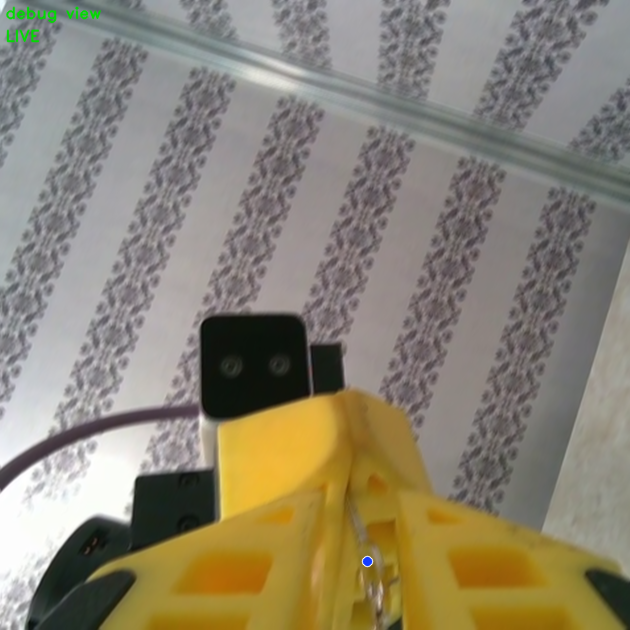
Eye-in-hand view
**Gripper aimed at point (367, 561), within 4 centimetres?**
yep

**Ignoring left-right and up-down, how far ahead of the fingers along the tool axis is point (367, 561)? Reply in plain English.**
The remaining forward travel before the fingers are even with point (367, 561) is 0.9 centimetres.

